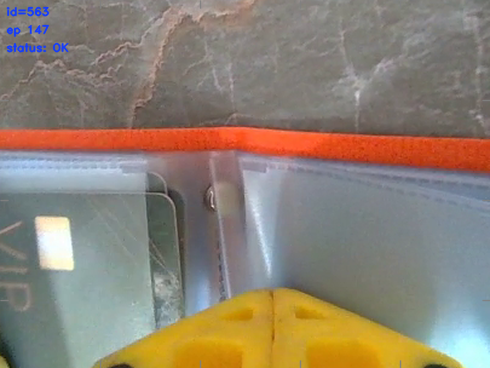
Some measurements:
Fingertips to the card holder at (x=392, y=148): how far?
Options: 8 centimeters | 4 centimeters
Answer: 4 centimeters
